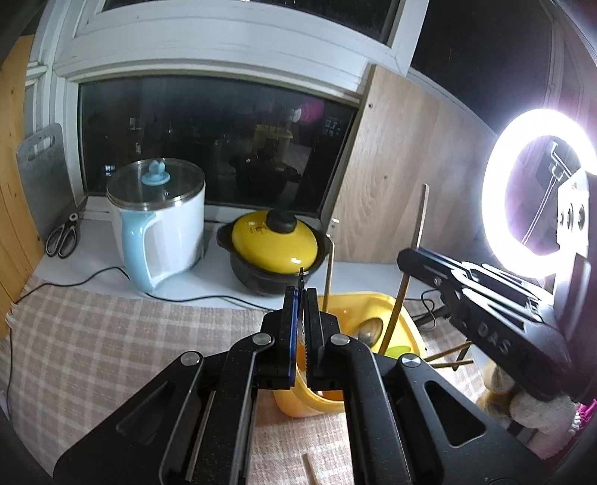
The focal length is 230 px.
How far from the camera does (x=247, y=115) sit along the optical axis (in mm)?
398

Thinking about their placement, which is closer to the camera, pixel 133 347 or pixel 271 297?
pixel 133 347

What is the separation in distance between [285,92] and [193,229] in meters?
0.30

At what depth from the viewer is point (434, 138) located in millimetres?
392

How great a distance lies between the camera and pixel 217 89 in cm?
34.9

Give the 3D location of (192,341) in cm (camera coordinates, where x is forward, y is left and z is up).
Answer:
(26.9, 14.7, -14.5)

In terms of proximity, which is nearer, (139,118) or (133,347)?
(133,347)

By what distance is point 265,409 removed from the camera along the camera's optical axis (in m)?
0.22

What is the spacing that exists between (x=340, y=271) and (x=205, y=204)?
0.34 meters

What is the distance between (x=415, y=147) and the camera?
15.61 inches

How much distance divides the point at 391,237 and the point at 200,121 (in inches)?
19.05

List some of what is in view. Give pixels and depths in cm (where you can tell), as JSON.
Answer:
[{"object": "ring light", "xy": [537, 194]}, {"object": "yellow container", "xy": [406, 320], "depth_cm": 22.3}, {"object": "spoon", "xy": [369, 329], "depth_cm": 25.0}, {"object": "grey cutting board", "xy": [40, 168]}, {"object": "yellow-lidded black pot", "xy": [274, 250], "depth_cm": 33.4}]

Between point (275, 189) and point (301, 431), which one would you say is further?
point (275, 189)

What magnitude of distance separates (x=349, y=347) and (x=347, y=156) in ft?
1.24

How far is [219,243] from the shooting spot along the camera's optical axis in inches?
13.45

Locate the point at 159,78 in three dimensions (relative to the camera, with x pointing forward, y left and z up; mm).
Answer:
(301, 266, 301)

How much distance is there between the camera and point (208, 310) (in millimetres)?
317

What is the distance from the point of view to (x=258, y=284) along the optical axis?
350 mm
